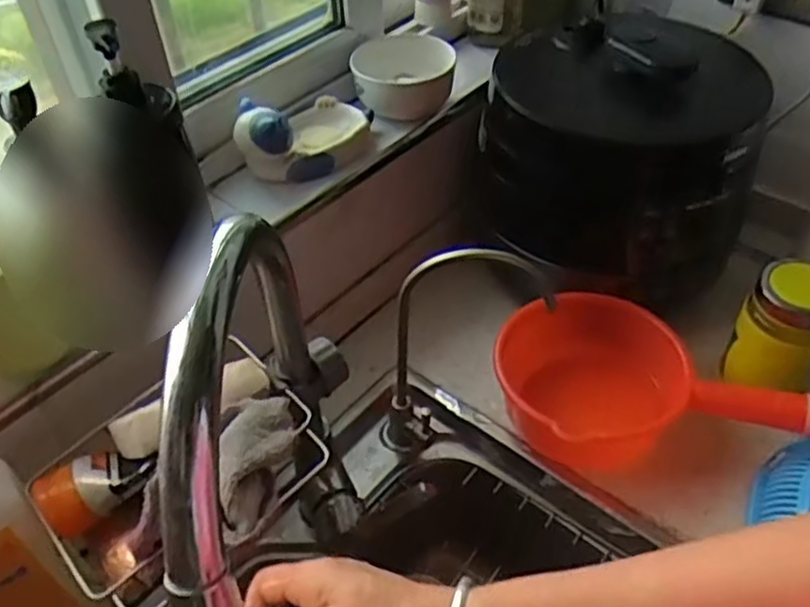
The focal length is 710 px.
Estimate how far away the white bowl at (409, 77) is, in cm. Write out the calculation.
Edge pixels: (349, 66), (456, 66)
True size ~ 11.4 cm
Size in pixels = 456 - 349 = 107 px
Depth = focal length * true size / size in pixels = 710 * 11.4 / 107 = 75.6 cm
